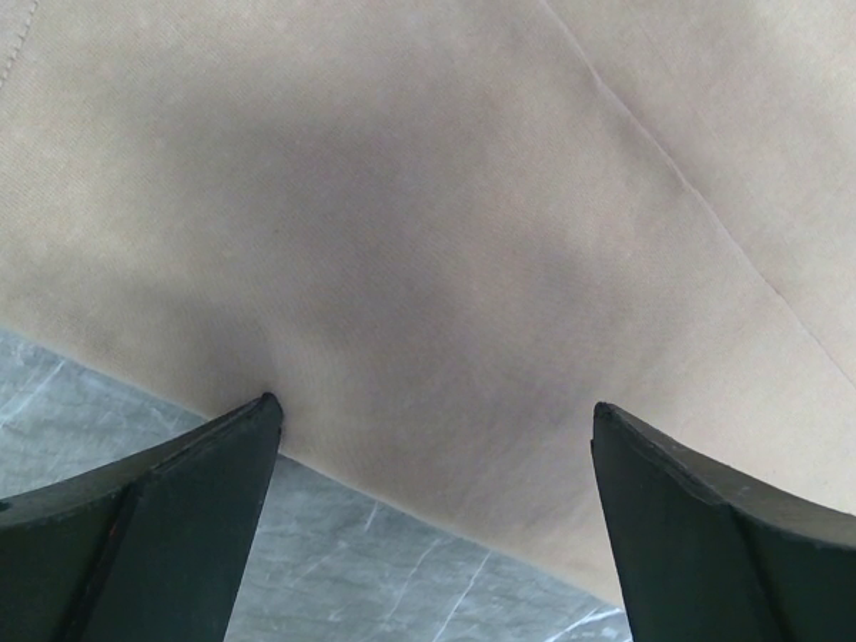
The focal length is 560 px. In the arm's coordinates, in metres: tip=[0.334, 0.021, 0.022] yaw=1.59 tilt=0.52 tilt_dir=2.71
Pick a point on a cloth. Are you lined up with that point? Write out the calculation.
Cloth: pixel (451, 224)
Where the gripper would land: (423, 390)
Offset right in the image ≈ 0.007 m
Offset up in the image ≈ 0.047 m
Image right, in the arm's axes = (cos(yaw), sin(yaw)) = (cos(1.59), sin(1.59)) = (-0.019, 1.000)
Image up, in the arm's axes = (-sin(yaw), cos(yaw)) = (-1.000, -0.019)
Move = offset right × image right + offset up × image up = 0.007 × (-0.019, 1.000) + 0.047 × (-1.000, -0.019) = (-0.047, 0.006) m
New position = tip + move = (0.334, 0.021) + (-0.047, 0.006) = (0.287, 0.027) m
Distance to move = √((-0.047)² + 0.006²) = 0.047 m
Lined up (within 0.02 m)? 0.047 ≥ 0.02, so no
